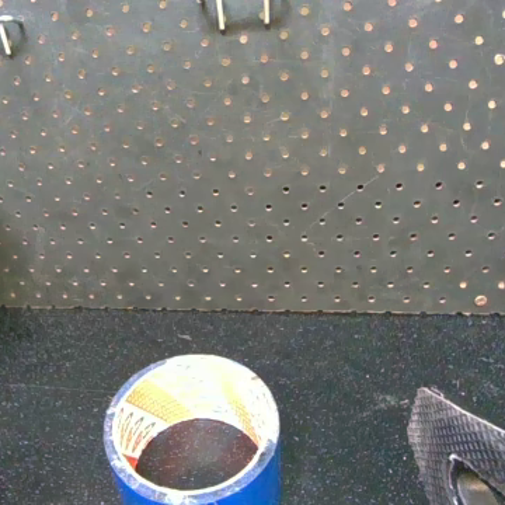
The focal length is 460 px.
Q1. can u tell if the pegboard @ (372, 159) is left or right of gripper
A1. right

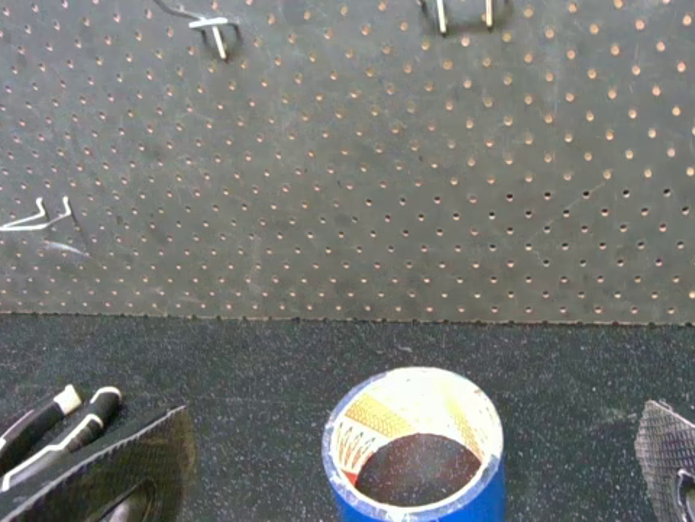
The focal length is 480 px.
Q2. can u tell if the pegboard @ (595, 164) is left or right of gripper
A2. right

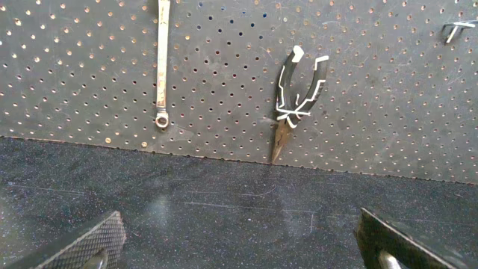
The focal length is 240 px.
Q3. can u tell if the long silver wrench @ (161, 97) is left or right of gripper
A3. left

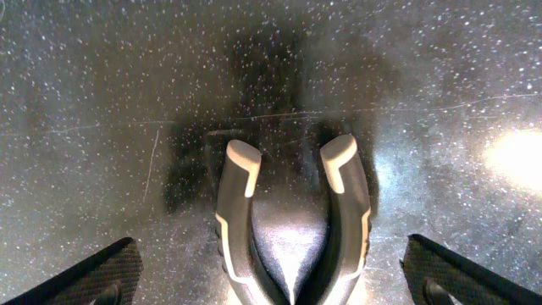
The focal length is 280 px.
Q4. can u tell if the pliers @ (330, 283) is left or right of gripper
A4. right

